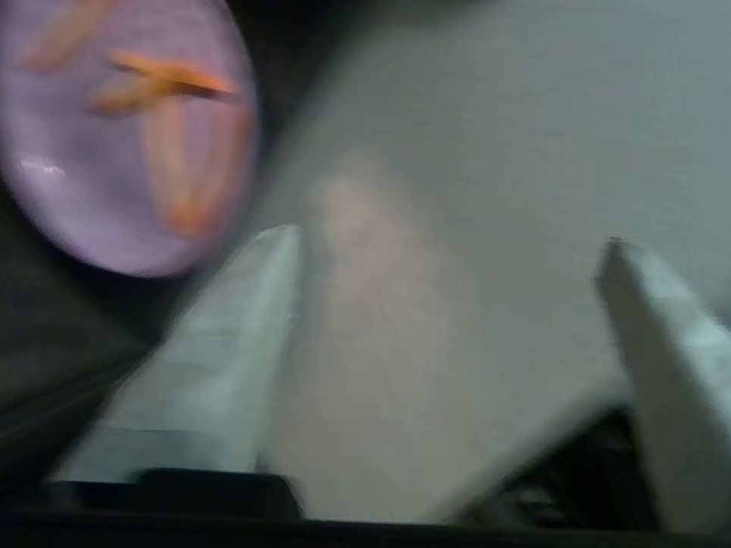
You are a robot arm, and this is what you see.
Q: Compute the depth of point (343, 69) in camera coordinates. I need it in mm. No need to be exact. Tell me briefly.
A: Around 308 millimetres.
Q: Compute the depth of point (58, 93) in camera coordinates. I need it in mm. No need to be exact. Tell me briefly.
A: Around 339 millimetres.
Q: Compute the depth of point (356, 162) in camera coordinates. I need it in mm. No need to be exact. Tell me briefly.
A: Around 320 millimetres.
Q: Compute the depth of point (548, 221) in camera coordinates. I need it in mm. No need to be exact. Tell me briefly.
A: Around 279 millimetres.
